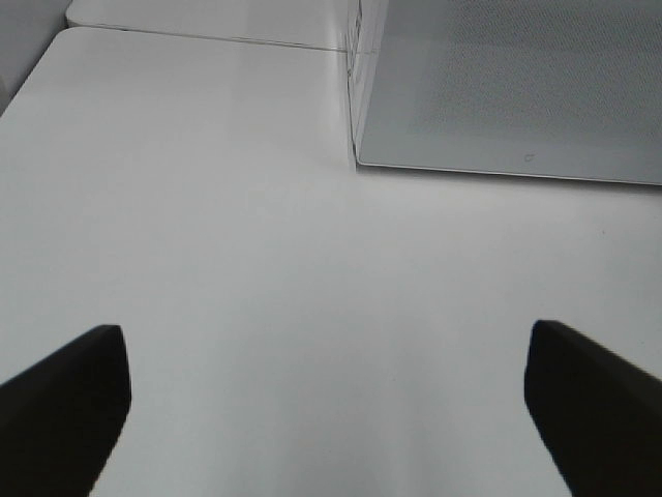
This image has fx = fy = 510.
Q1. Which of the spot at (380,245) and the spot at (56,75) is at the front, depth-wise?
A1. spot at (380,245)

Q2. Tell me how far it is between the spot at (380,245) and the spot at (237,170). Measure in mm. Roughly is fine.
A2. 158

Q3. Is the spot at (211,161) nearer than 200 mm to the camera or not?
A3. No.

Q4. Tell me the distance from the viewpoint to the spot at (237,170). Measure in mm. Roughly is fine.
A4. 488

